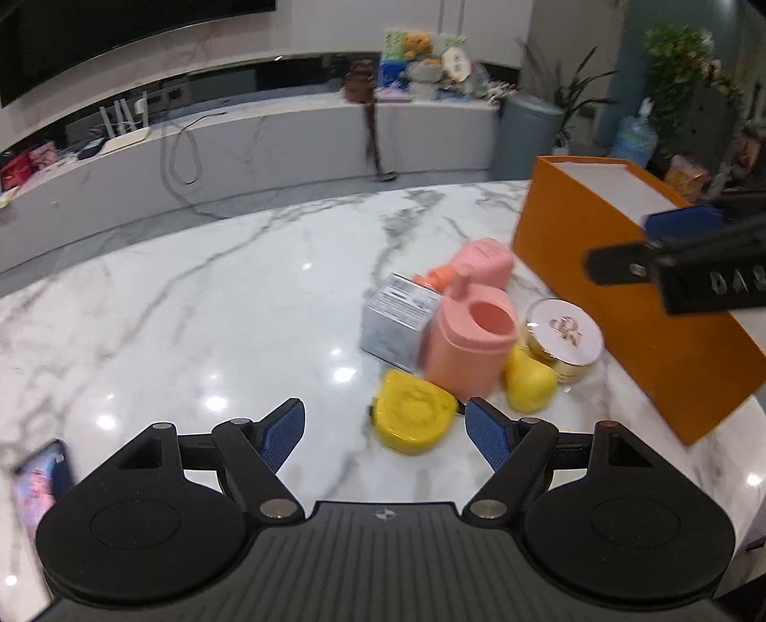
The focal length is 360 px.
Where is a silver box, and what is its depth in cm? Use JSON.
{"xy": [399, 322], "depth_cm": 23.9}
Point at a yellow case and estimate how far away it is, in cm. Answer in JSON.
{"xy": [411, 417], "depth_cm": 22.3}
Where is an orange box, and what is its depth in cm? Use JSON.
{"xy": [622, 306], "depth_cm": 26.3}
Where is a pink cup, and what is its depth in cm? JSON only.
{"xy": [472, 342], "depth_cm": 20.6}
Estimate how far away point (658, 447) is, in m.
0.224
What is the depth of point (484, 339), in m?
0.204
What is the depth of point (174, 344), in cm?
27.0
